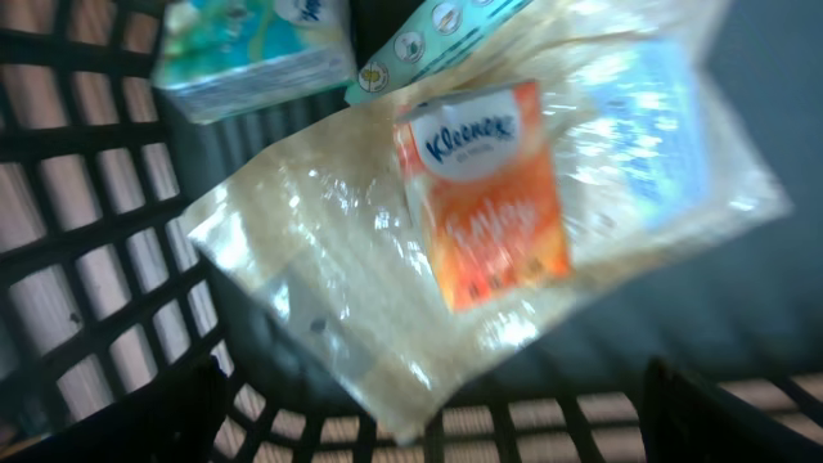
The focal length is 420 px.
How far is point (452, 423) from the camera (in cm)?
22.0
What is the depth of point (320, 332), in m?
0.20
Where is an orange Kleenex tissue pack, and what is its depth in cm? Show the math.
Position in the image: (470, 136)
Opposite edges: (462, 93), (504, 292)
Span in the image = sqrt((504 - 462)^2 + (292 - 93)^2) = 203 px
True span ≈ 7.4 cm
Depth = focal length * true span / span in the image = 420 * 7.4 / 203 = 15.3 cm
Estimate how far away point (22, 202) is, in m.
0.13
